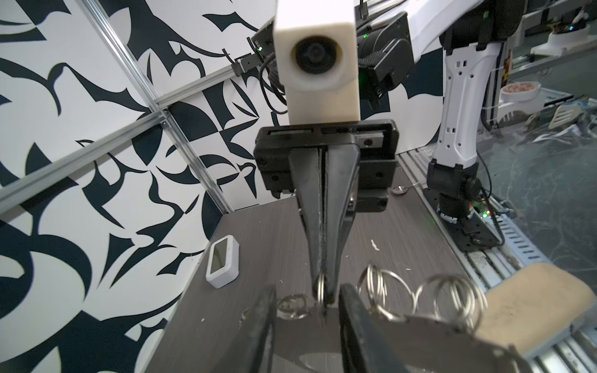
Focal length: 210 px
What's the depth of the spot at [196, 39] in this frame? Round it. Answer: The spot at [196, 39] sits about 24 inches away.
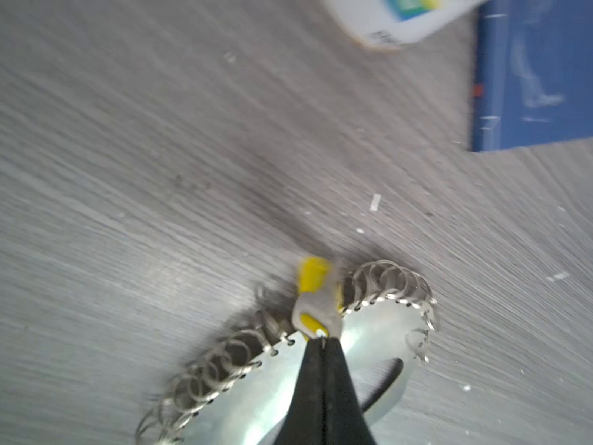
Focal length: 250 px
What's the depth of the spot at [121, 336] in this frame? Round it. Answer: The spot at [121, 336] sits about 5 inches away.
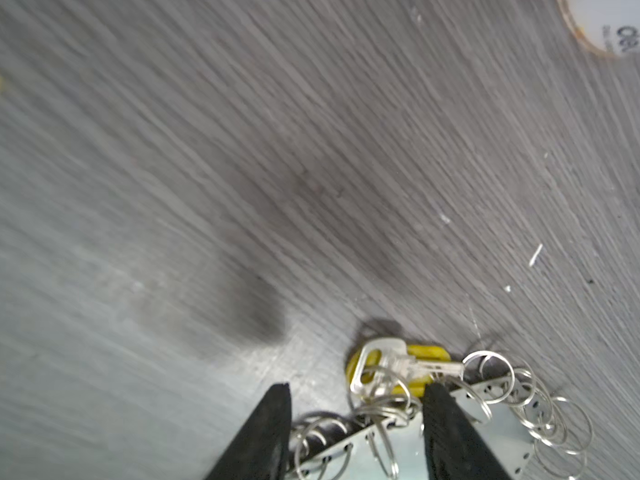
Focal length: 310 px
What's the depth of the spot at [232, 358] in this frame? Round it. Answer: The spot at [232, 358] sits about 4 inches away.
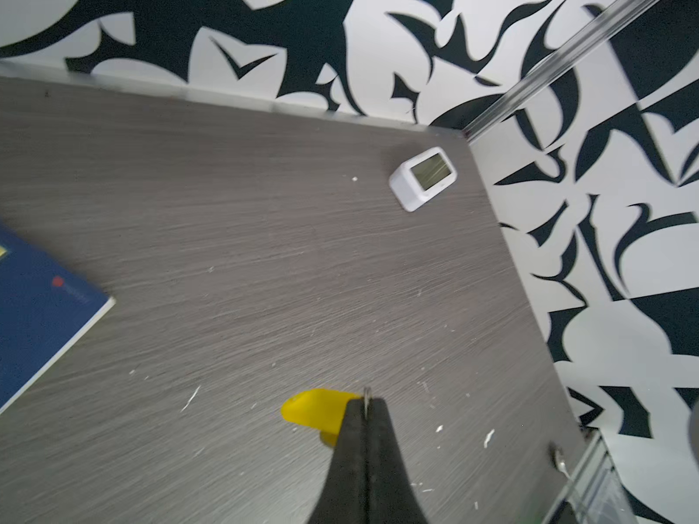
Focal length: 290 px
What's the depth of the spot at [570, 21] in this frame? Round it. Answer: The spot at [570, 21] sits about 20 inches away.
